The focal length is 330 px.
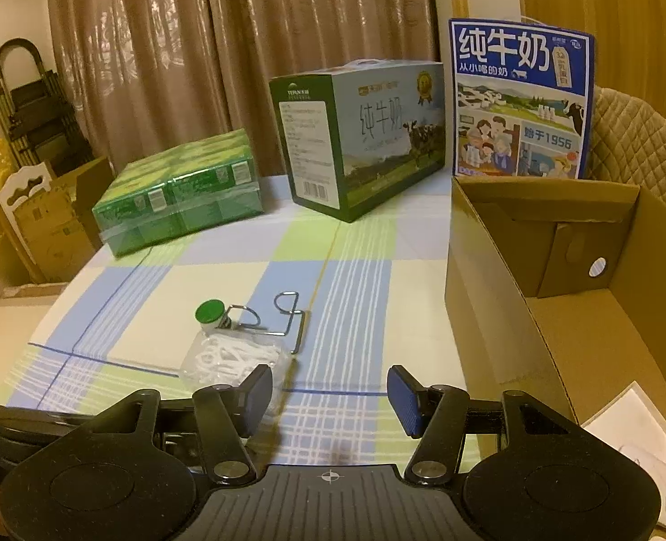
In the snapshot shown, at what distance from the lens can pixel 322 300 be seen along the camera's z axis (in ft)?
1.11

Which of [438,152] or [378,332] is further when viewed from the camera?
[438,152]

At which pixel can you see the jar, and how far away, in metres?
(209, 315), 0.295 metres

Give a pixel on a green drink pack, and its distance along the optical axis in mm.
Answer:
(182, 200), 453 mm

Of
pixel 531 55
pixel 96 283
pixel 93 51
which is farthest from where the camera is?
pixel 93 51

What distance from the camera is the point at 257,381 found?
4.47 inches

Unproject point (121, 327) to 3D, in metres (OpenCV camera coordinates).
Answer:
(-0.251, 0.064, 0.341)

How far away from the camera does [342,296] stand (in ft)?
1.12

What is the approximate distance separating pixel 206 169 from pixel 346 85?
22.7 cm

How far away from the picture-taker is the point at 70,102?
4.239 feet

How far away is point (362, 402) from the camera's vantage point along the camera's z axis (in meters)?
0.24

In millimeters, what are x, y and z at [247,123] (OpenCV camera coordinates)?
(-350, -609, 1272)

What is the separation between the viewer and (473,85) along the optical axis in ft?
1.41

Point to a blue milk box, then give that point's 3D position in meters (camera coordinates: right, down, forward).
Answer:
[520, 101], at (0.269, -0.248, 0.389)

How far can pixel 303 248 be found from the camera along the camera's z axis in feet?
1.38

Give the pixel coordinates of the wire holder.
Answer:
(293, 322)

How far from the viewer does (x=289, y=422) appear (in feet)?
0.77

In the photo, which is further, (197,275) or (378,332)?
(197,275)

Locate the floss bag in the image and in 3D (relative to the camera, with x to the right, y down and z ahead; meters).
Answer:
[231,358], at (-0.084, 0.072, 0.264)

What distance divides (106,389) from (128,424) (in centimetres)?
28.2

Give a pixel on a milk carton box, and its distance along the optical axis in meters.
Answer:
(362,137), 0.410 meters

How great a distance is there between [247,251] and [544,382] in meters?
0.39

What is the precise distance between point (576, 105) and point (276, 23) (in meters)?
1.23
